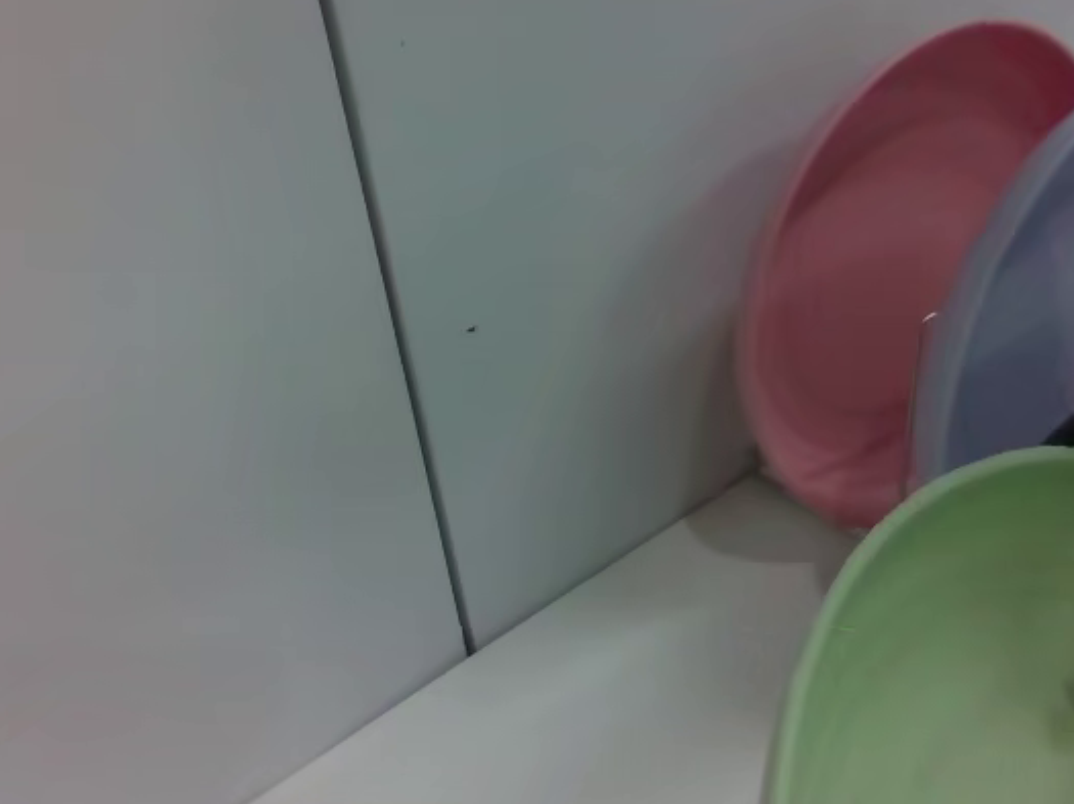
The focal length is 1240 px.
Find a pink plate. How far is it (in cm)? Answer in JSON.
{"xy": [895, 269], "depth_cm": 51.0}
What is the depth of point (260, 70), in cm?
35.2
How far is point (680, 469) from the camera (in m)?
0.53
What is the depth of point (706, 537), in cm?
52.6
